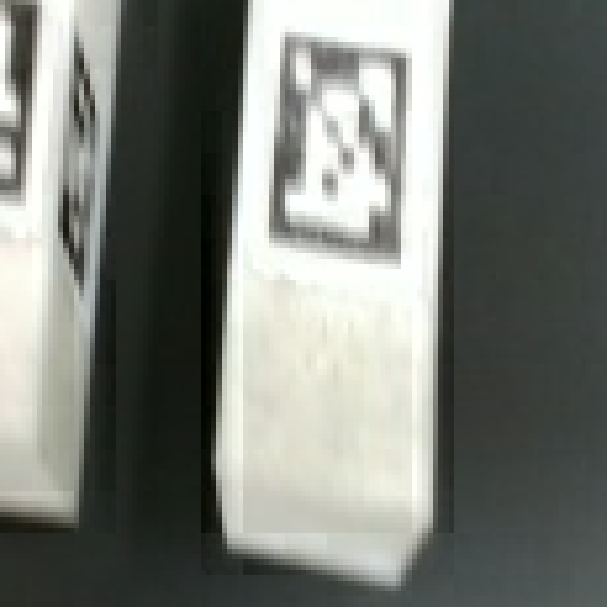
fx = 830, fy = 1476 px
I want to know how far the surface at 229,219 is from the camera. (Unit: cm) I'd estimate 15.7 cm.
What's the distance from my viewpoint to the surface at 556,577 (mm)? 149 mm or so.
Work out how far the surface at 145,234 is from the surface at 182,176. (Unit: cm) approx 1.0 cm
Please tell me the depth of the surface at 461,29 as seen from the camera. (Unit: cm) I'd estimate 16.6 cm.
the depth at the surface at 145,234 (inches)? I'd say 6.1 in.
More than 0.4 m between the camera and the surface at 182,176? No
